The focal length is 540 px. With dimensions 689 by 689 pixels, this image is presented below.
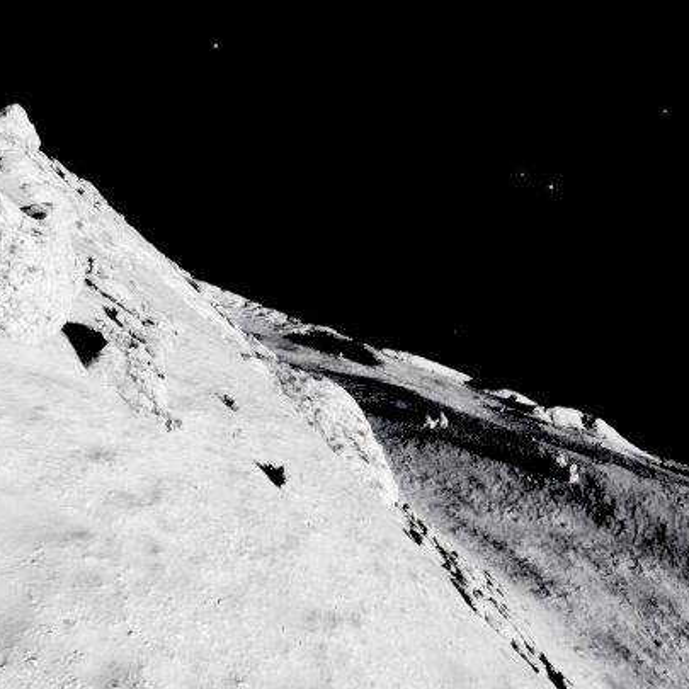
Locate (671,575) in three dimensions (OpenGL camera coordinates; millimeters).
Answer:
(38829, -27814, -64811)

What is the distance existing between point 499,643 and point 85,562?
540 inches

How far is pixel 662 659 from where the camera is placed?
41.1 m

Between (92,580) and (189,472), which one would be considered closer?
(92,580)

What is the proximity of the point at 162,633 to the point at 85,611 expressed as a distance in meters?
0.96

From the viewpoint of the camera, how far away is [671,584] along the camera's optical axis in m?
62.2

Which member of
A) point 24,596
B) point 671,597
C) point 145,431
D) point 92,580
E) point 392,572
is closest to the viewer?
point 24,596

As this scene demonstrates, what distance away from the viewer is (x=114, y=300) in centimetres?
1666

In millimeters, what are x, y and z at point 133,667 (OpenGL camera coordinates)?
(-2222, -3413, -5534)

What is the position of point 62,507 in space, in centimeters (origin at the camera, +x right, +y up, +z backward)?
(-373, -218, -700)

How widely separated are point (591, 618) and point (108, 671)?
159 ft

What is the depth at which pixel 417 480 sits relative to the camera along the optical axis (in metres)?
68.2

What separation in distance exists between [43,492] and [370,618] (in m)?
6.44

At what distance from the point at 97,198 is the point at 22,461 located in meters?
36.7

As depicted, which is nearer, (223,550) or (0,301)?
(223,550)

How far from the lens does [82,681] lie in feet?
16.4

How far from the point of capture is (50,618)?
17.7ft

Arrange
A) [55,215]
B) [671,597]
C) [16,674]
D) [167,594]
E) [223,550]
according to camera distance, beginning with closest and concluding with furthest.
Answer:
[16,674], [167,594], [223,550], [55,215], [671,597]

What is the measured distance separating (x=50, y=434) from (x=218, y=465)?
4.12 m

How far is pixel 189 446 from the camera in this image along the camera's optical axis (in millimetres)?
11528

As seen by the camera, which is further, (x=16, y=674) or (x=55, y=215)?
(x=55, y=215)

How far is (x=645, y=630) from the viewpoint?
4597 centimetres

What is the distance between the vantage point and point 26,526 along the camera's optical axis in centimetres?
628
